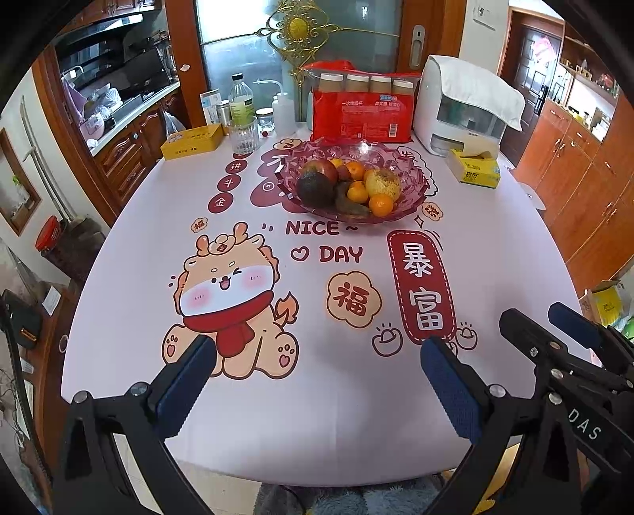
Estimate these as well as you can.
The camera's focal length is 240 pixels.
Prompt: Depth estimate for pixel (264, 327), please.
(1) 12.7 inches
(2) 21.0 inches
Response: (1)

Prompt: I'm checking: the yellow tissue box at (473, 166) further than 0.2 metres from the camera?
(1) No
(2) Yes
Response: (2)

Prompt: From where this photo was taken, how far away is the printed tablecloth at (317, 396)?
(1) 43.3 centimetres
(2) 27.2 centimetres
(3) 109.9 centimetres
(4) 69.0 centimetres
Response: (2)

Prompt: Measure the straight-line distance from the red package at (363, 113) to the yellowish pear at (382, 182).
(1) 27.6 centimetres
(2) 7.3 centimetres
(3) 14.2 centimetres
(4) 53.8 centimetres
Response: (1)

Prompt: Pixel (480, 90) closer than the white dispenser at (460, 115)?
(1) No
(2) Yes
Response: (2)

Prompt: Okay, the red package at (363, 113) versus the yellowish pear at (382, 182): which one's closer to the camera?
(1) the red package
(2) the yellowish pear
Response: (2)

